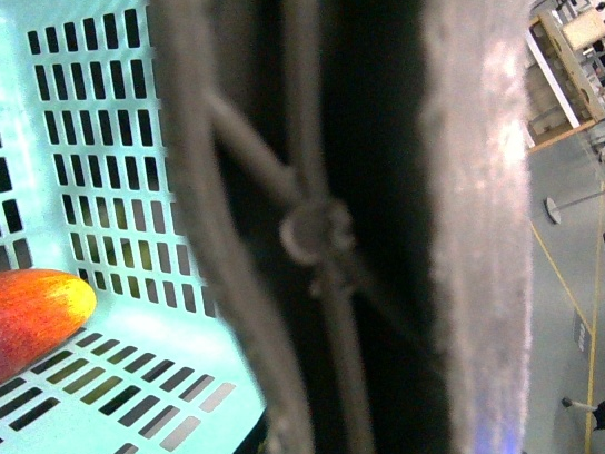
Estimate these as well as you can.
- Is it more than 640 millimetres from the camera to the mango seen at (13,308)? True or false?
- false
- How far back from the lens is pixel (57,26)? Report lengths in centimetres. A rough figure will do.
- 28 centimetres
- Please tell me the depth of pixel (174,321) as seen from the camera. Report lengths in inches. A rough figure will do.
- 12 inches
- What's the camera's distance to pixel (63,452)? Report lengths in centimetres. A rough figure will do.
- 23 centimetres
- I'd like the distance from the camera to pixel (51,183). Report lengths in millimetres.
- 320 millimetres
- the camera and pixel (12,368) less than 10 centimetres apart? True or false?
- false
